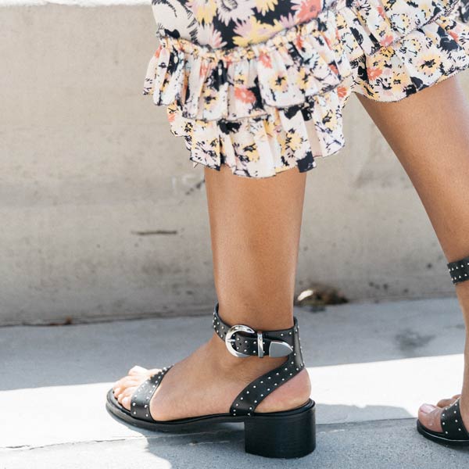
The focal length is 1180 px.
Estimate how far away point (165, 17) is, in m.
1.281
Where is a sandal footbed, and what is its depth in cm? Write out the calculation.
Position in the image: (193, 420)
Edge pixels: (113, 415), (313, 406)
Size in pixels = √((313 - 113)² + (415 - 406)²) = 200 px
Real size ≈ 24.9 cm
Depth = focal length · real size / size in pixels = 1180 · 24.9 / 200 = 146.9 cm
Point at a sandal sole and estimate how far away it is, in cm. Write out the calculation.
Position in the image: (257, 427)
Edge pixels: (107, 409), (315, 435)
Size in pixels = √((315 - 107)² + (435 - 409)²) = 210 px
Real size ≈ 24.8 cm
Depth = focal length · real size / size in pixels = 1180 · 24.8 / 210 = 139.4 cm
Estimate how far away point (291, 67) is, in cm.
124.0
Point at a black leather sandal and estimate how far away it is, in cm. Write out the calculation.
Position in the image: (244, 405)
Edge pixels: (106, 402), (309, 399)
Size in pixels = √((309 - 106)² + (402 - 399)²) = 203 px
Real size ≈ 24.0 cm
Depth = focal length · real size / size in pixels = 1180 · 24.0 / 203 = 139.5 cm
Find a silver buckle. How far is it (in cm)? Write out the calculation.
Position in the image: (273, 347)
Edge pixels: (225, 336), (292, 351)
Size in pixels = √((292 - 225)² + (351 - 336)²) = 69 px
Real size ≈ 8.1 cm
Depth = focal length · real size / size in pixels = 1180 · 8.1 / 69 = 138.5 cm
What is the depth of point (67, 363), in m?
1.669
